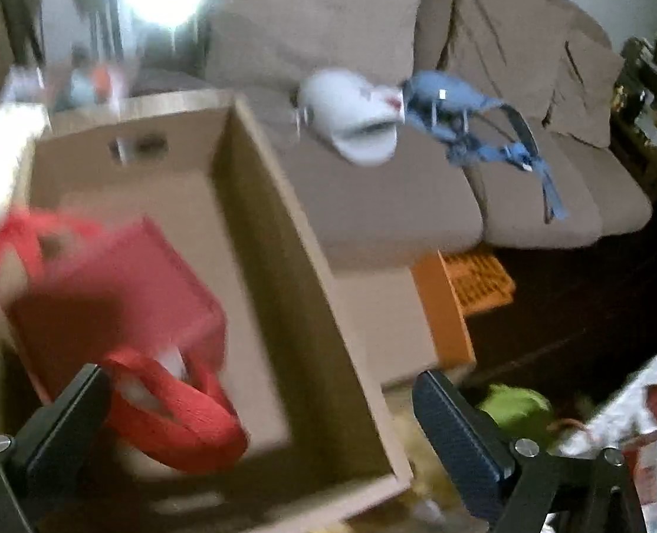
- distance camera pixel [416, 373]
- 66.8 centimeters
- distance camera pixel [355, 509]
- 16.7 centimeters
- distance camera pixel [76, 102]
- 50.9 centimeters
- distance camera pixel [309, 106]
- 65.2 centimeters
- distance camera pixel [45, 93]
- 53.5 centimeters
